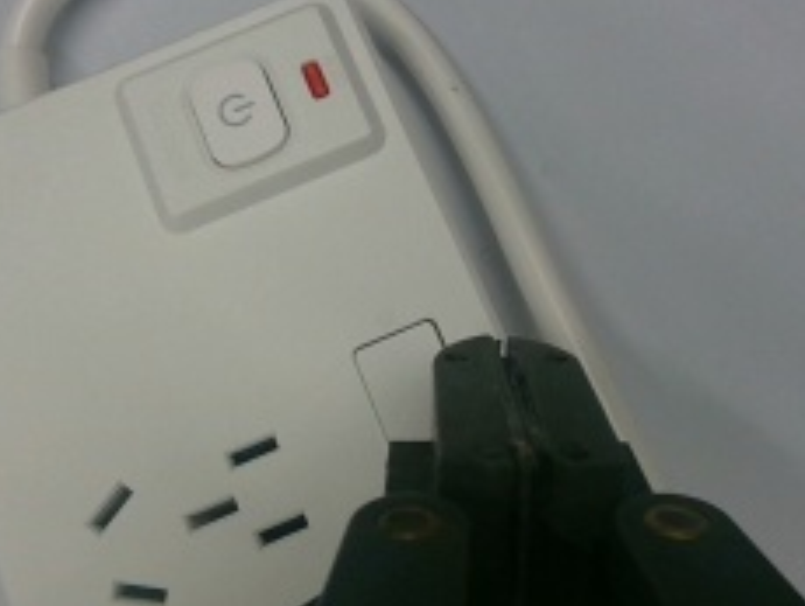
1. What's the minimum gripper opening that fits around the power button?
13 millimetres
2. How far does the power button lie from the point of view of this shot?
122 millimetres
